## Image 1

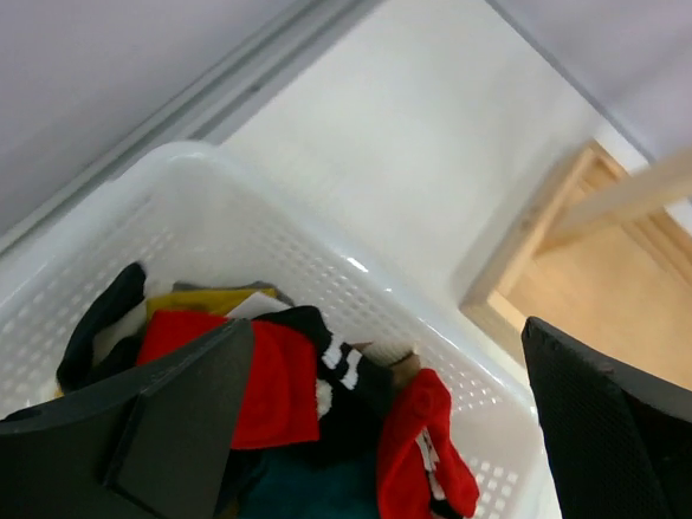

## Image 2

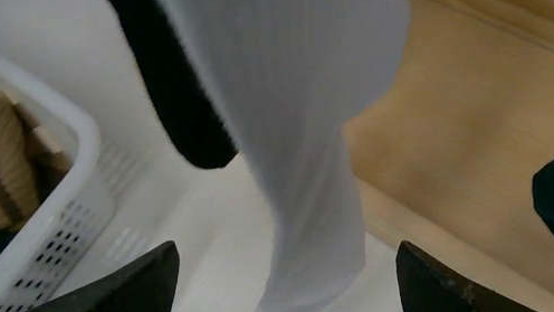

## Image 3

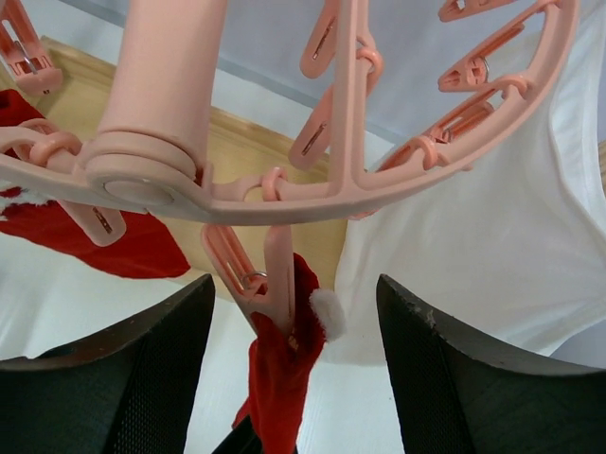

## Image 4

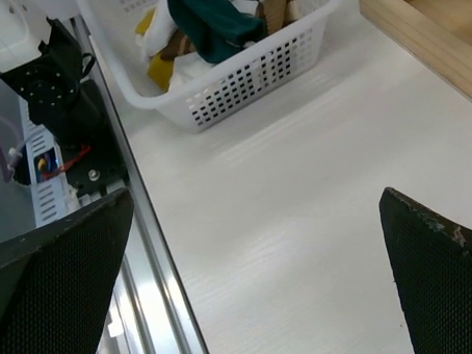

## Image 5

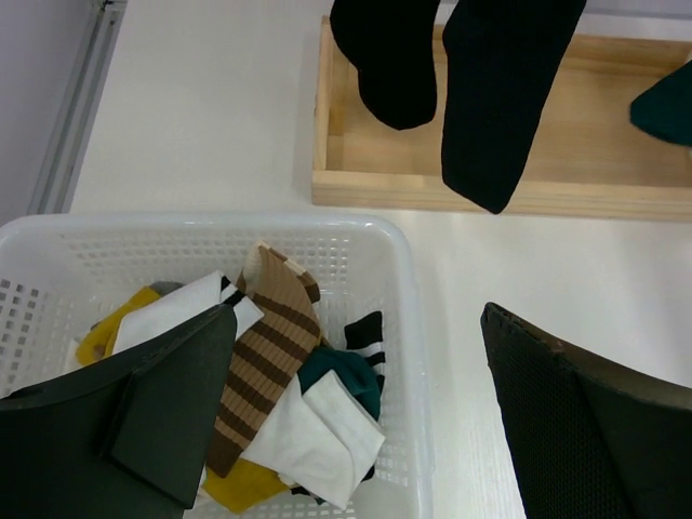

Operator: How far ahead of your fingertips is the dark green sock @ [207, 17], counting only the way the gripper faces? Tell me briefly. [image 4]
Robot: 34 centimeters ahead.
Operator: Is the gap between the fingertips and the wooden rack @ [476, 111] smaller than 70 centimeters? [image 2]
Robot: yes
